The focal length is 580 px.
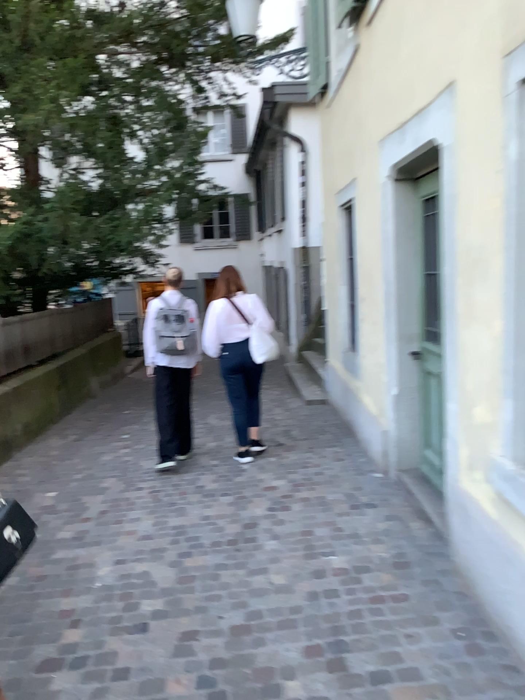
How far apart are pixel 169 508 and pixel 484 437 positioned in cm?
232

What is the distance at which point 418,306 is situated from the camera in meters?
3.85

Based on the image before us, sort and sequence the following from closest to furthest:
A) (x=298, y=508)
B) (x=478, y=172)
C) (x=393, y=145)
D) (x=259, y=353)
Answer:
(x=478, y=172)
(x=393, y=145)
(x=298, y=508)
(x=259, y=353)

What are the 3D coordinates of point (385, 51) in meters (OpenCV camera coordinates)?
(0.80, -1.86, 3.72)

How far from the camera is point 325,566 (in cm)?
299

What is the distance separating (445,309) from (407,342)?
508mm

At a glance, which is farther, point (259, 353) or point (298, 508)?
point (259, 353)

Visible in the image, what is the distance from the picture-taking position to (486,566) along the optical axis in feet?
7.99

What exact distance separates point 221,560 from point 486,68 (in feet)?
8.75

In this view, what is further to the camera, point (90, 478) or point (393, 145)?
point (90, 478)

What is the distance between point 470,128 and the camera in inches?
94.5

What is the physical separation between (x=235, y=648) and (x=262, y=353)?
2.71 metres

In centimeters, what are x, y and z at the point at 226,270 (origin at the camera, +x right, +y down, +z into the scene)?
(-29, -60, 490)

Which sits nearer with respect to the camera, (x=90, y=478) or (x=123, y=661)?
(x=123, y=661)

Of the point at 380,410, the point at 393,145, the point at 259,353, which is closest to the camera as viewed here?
the point at 393,145

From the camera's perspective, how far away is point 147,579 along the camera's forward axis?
303 centimetres

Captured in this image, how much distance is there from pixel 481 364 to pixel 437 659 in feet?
3.86

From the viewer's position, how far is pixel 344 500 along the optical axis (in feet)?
12.7

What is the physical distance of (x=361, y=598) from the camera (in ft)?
8.66

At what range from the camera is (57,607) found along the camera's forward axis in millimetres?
2838

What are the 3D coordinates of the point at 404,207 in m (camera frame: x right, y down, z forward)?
(0.92, -0.86, 3.73)

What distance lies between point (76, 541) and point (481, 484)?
96.3 inches

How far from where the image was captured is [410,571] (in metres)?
2.85
